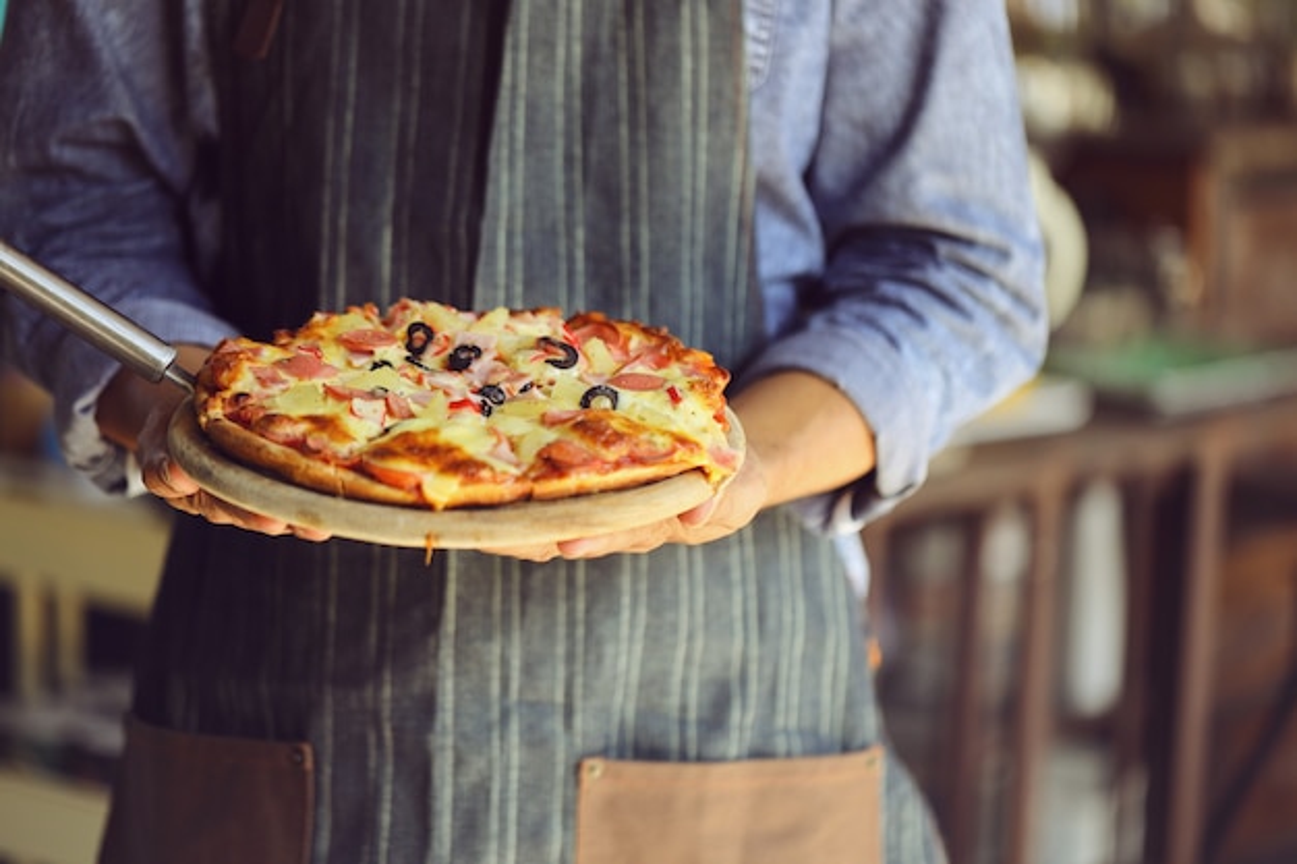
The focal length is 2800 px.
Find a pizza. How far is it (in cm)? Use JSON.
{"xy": [467, 407], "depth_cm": 134.4}
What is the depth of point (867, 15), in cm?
150.2
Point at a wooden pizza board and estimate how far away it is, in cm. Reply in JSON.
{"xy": [434, 521], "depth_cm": 122.5}
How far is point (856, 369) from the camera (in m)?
1.460
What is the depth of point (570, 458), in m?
1.266
